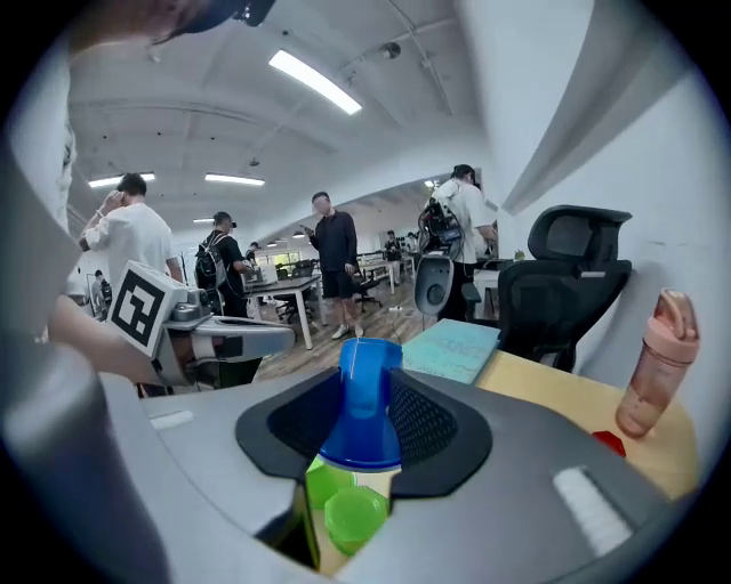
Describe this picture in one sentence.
A gripper with black fingers holds a blue cup above a table with green objects and a pink bottle, while several people stand around in a bright office behind it.
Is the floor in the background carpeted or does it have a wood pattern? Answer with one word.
Wood
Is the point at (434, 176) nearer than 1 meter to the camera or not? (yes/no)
no
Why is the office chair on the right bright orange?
The office chair on the right is actually black, not orange.
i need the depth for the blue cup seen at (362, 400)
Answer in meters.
0.10 meters
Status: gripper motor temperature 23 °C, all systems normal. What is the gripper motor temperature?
The gripper motor temperature is 23 °C.
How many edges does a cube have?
A cube has 12 edges.
